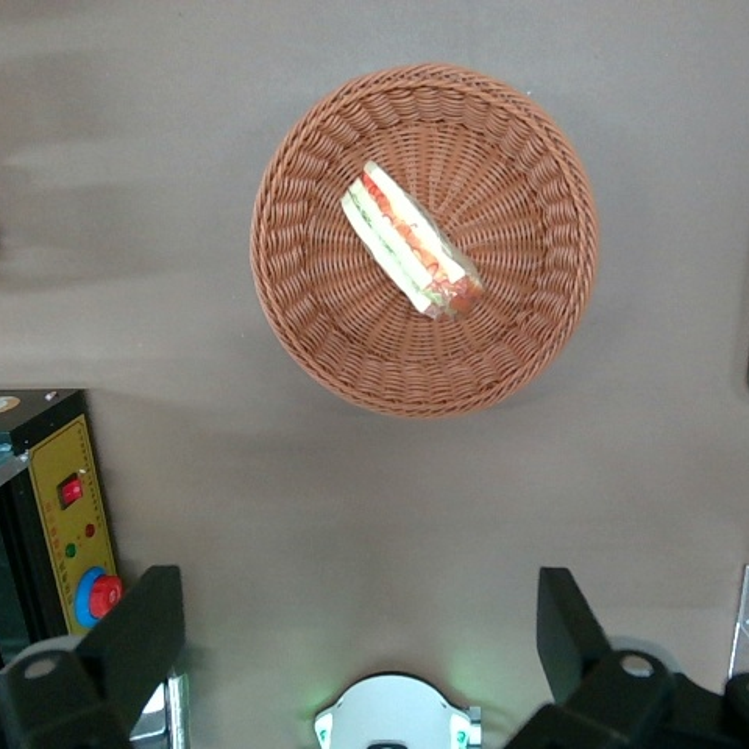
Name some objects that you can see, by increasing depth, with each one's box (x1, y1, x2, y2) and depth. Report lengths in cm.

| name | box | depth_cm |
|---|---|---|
| wrapped sandwich | [342, 162, 484, 320] | 44.6 |
| brown wicker basket | [251, 64, 598, 417] | 52.4 |

